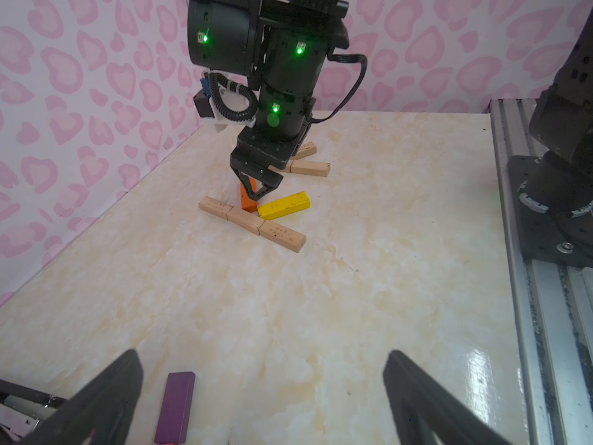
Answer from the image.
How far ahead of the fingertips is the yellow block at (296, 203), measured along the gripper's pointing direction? I'd say 341 mm.
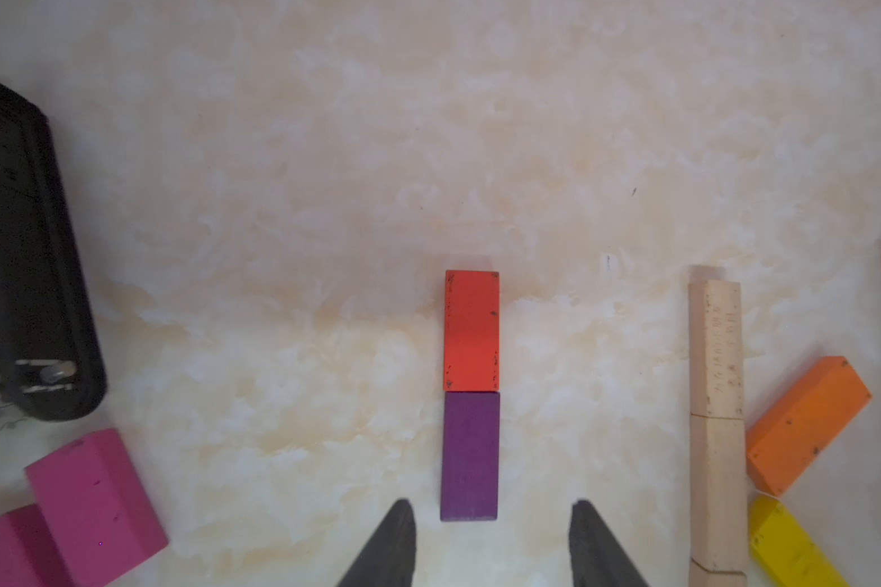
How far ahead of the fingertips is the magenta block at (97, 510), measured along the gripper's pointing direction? I'd say 49 mm.
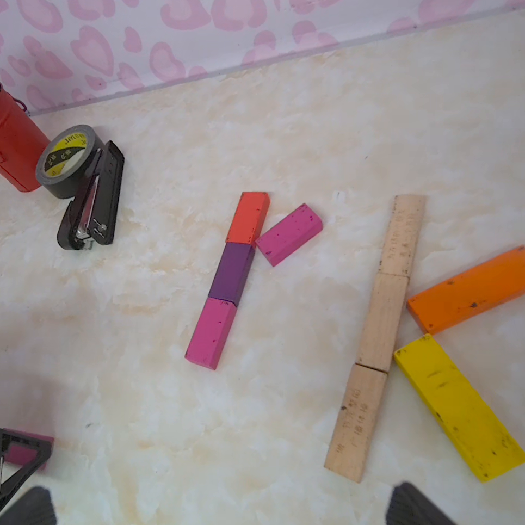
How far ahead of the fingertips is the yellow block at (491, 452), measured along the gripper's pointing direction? I'd say 104 mm.
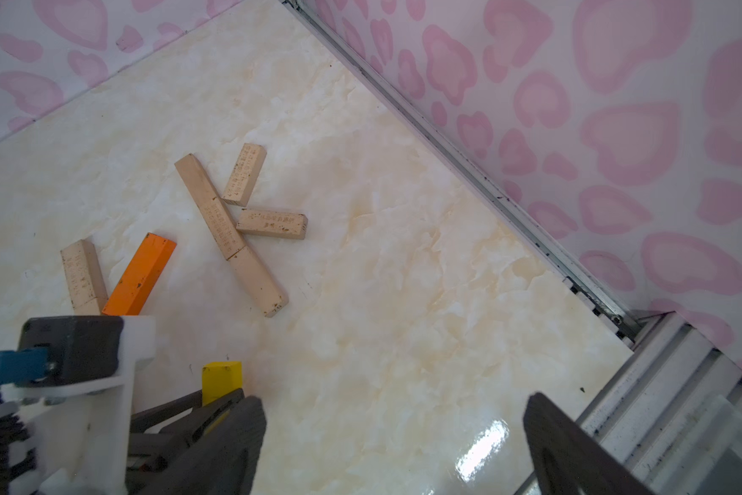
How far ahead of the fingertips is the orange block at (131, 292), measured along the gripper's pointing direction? I'd say 190 mm.
